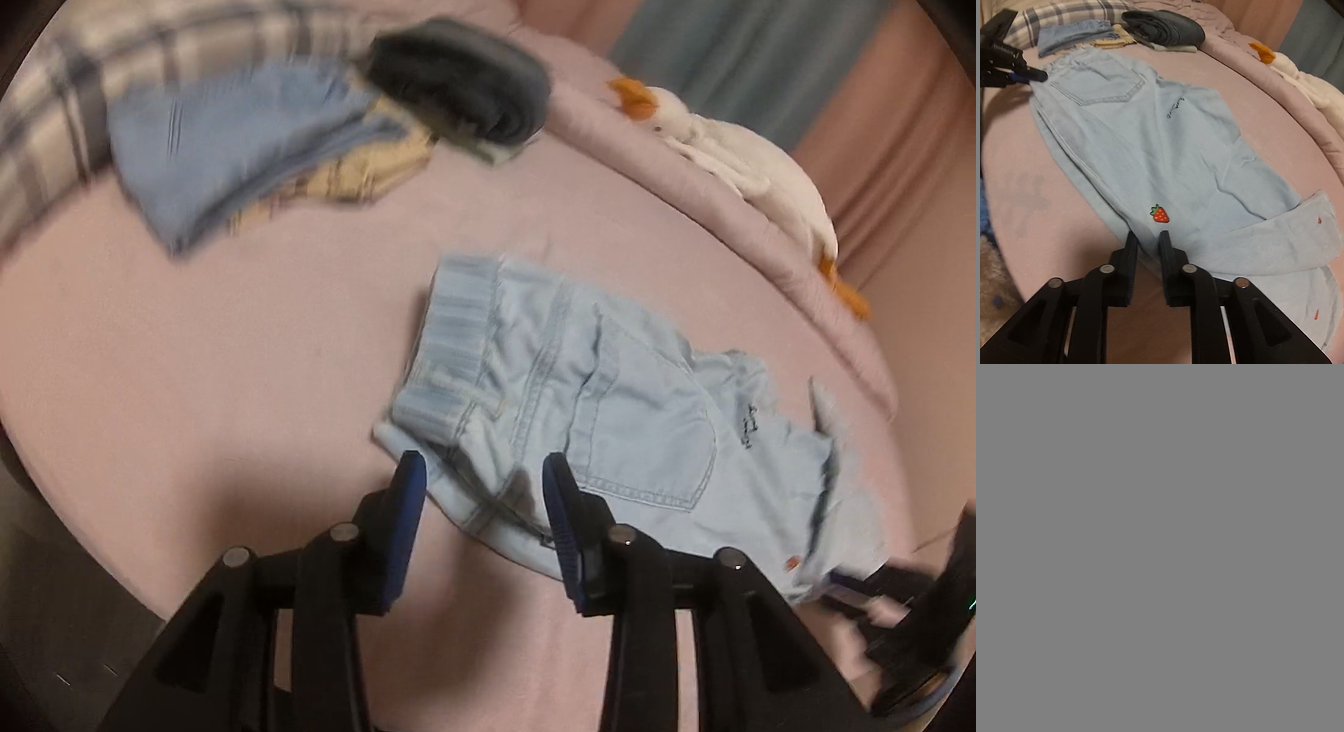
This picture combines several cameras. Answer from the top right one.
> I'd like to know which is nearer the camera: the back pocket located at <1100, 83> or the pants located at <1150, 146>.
The pants.
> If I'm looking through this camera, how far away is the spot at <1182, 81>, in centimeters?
28.2cm.
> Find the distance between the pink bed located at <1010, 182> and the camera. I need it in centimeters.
11.4cm.
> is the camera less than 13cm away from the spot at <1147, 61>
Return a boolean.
False
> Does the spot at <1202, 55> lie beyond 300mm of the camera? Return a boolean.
True
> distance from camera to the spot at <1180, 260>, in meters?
0.085m.
